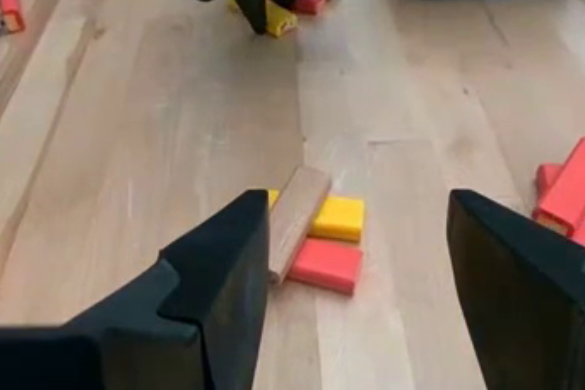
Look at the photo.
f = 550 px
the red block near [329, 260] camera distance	32 cm
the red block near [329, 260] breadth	4 cm
